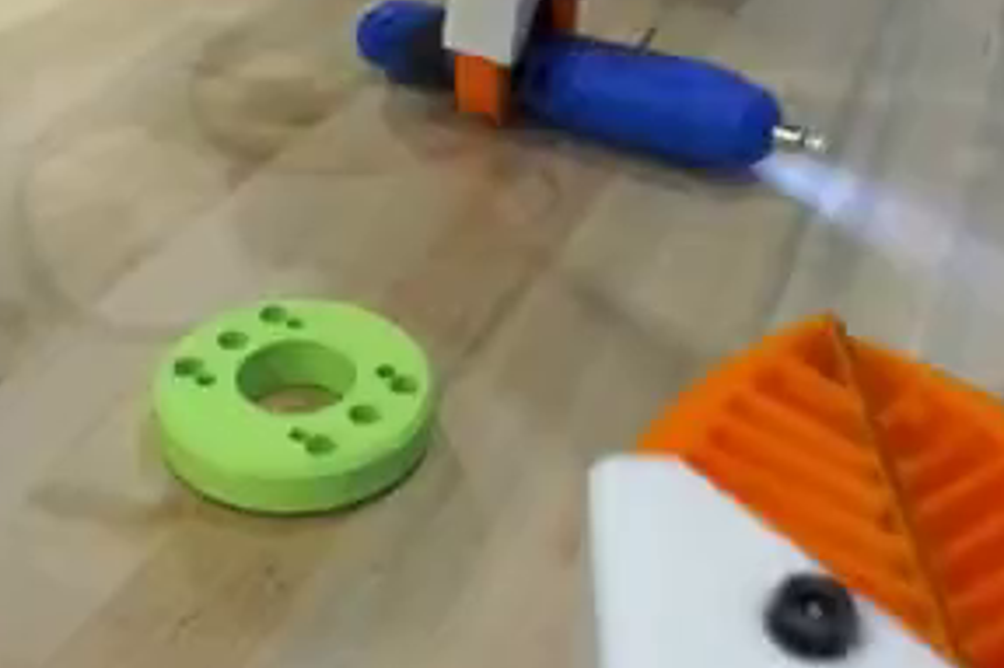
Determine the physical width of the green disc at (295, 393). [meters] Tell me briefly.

The green disc at (295, 393) measures 0.086 m across.

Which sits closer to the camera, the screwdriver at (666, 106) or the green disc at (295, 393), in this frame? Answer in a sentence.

Between the screwdriver at (666, 106) and the green disc at (295, 393), the one closer to the camera is the green disc.

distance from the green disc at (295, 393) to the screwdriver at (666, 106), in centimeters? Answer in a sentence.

The distance separating the green disc at (295, 393) and the screwdriver at (666, 106) is roughly 23.3 cm.

